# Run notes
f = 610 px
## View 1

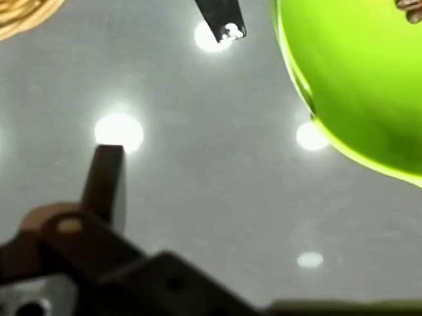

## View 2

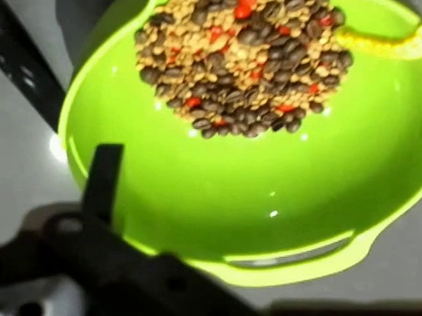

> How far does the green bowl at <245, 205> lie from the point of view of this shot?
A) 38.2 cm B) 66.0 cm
A) 38.2 cm
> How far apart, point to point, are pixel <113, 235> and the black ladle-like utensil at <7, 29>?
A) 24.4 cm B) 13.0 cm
A) 24.4 cm
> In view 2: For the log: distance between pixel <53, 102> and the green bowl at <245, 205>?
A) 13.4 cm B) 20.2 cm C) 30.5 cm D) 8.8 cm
A) 13.4 cm
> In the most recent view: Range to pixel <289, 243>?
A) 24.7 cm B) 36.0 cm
B) 36.0 cm
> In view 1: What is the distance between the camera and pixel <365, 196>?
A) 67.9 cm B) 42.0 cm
B) 42.0 cm
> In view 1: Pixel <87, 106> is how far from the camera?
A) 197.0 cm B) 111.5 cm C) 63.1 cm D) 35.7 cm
D) 35.7 cm
